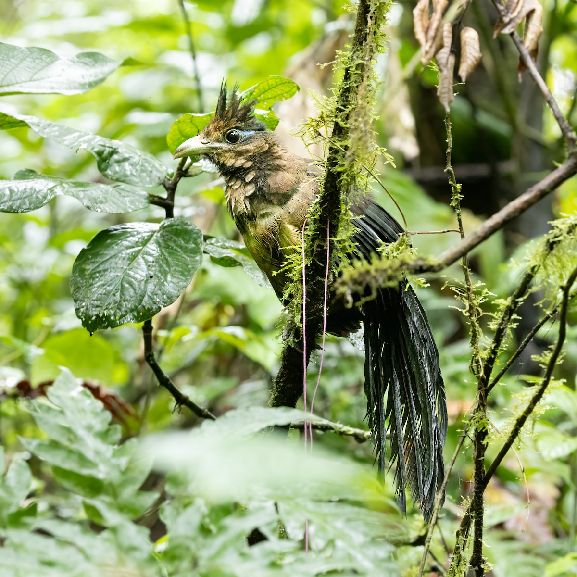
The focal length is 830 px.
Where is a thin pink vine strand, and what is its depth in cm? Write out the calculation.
Location: (304, 352)
Edges: (304, 222), (306, 555)
Apparent span = √((306 - 304)² + (555 - 222)²) = 333 px
Real span ≈ 26.9 cm
Depth = focal length · real span / apparent span = 830 · 26.9 / 333 = 67.0 cm
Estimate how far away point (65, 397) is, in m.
0.52
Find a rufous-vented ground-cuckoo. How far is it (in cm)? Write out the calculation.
Location: (385, 316)
Edges: (219, 98), (441, 482)
Apparent span = √((441 - 219)² + (482 - 98)²) = 444 px
Real span ≈ 45.0 cm
Depth = focal length · real span / apparent span = 830 · 45.0 / 444 = 84.1 cm
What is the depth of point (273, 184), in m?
0.88
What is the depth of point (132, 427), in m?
1.05
